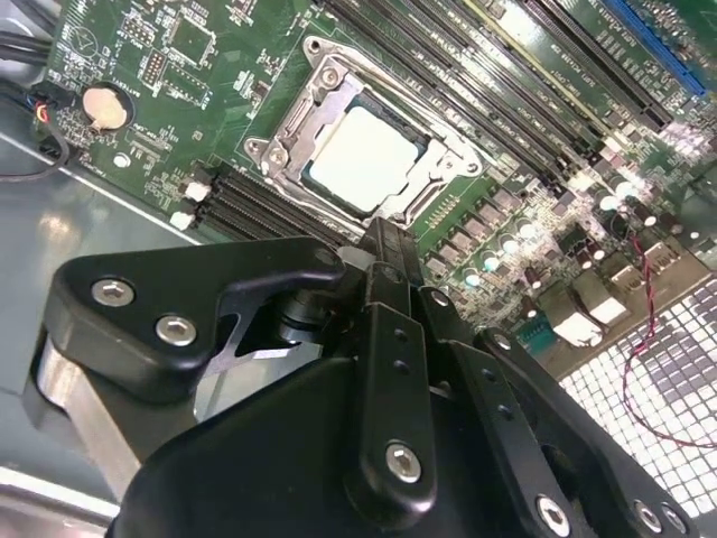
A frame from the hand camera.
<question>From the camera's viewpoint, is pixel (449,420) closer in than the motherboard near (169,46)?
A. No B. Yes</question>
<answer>B. Yes</answer>
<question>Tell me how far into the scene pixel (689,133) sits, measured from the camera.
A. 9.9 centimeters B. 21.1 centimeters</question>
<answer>B. 21.1 centimeters</answer>
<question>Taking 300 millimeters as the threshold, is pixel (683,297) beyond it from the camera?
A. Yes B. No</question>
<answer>B. No</answer>
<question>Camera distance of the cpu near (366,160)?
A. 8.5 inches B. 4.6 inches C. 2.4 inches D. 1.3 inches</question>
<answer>A. 8.5 inches</answer>
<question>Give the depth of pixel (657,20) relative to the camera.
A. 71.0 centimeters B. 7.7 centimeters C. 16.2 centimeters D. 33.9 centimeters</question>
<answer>C. 16.2 centimeters</answer>
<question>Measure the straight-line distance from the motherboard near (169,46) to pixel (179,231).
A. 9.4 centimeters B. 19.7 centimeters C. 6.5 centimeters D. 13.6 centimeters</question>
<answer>A. 9.4 centimeters</answer>
